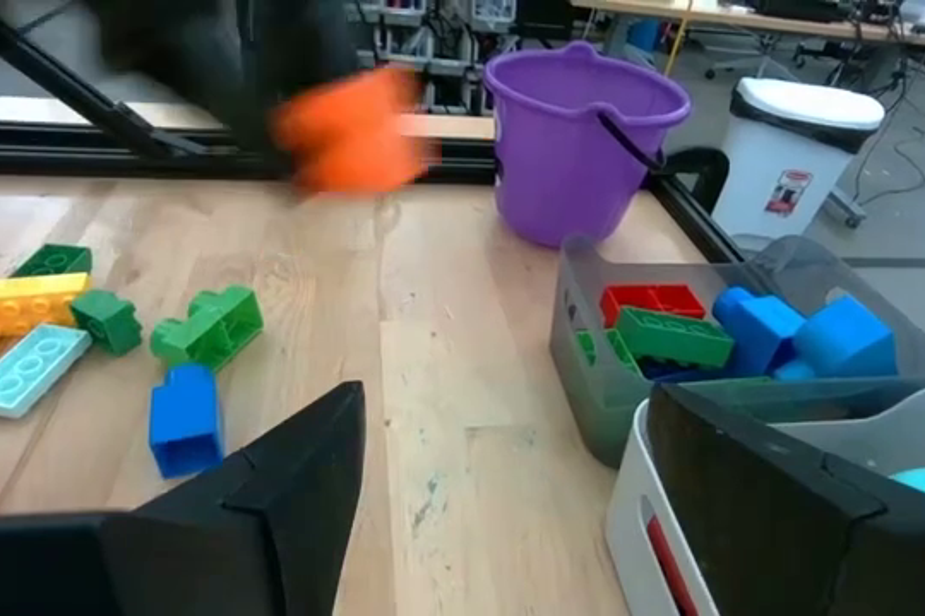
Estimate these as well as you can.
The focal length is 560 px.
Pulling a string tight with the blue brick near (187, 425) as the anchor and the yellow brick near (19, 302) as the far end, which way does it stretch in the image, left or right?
left
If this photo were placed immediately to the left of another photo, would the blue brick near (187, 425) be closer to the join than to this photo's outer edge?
no
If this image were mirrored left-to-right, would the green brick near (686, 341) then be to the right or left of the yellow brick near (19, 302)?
left
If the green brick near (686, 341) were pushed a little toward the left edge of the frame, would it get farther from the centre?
no
